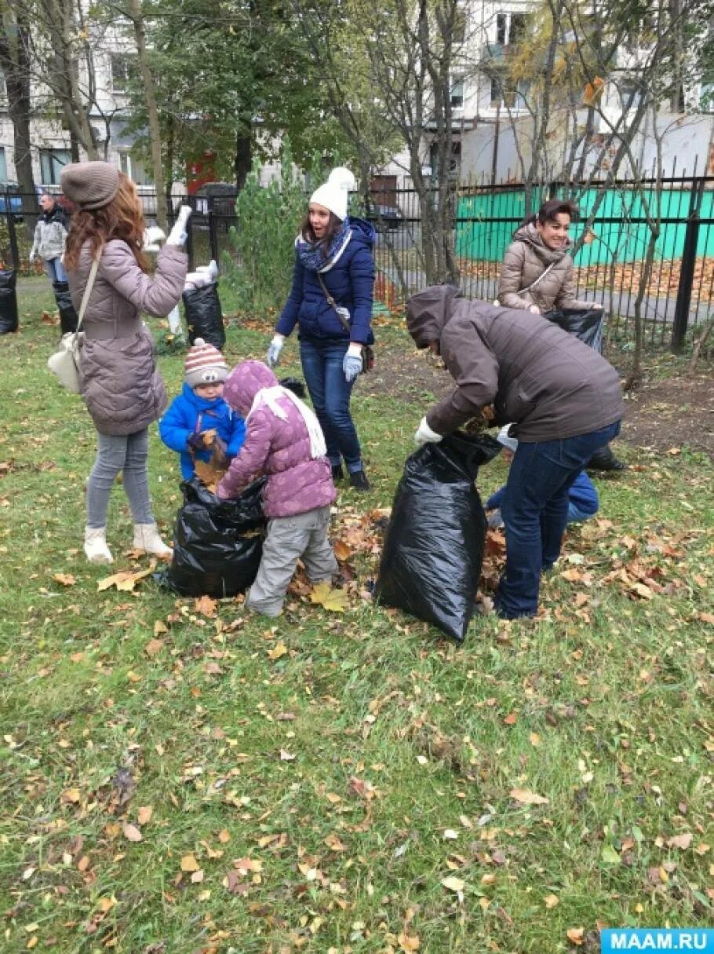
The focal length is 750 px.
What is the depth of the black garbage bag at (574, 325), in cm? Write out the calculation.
Endpoints: (544, 315), (604, 315)
Real size ≈ 37.1 cm
Apparent size = 604 - 544 = 60 px
Distance from the camera = focal length · real size / apparent size = 750 · 37.1 / 60 = 463.8 cm
